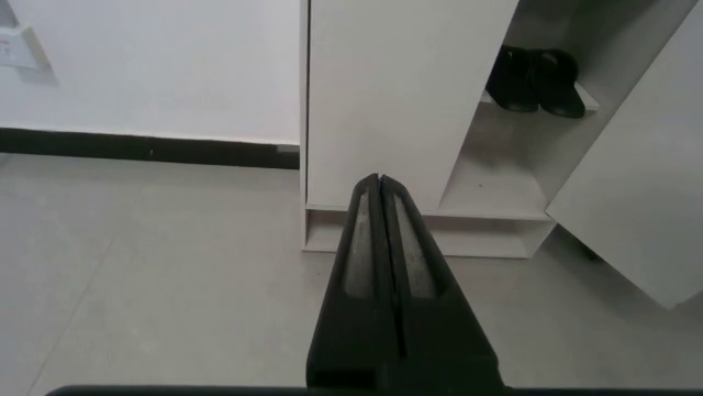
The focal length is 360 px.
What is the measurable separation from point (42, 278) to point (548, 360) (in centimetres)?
91.5

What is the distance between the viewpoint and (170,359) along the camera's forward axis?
573 millimetres

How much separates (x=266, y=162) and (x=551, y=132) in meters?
0.621

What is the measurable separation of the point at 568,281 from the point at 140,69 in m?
0.978

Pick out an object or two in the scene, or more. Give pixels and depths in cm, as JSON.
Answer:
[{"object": "black slippers", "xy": [536, 83], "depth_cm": 58.2}]

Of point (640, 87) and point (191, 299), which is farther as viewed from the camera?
point (191, 299)

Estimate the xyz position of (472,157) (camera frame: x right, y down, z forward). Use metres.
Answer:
(0.265, -0.094, 0.777)

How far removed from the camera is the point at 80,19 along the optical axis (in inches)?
25.50

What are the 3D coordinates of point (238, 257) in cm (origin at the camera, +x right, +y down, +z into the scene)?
(-21.7, 11.1, 70.8)

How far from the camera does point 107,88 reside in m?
0.742

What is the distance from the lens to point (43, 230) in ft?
2.346

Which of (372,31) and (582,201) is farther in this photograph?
(582,201)

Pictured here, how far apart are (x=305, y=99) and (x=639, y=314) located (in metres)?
0.774

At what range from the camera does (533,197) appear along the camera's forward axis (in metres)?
0.712

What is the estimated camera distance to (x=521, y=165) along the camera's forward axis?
773 millimetres

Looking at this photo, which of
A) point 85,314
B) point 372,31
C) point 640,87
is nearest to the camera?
point 372,31

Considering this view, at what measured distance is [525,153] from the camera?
0.784 metres

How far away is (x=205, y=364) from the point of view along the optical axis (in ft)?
1.874
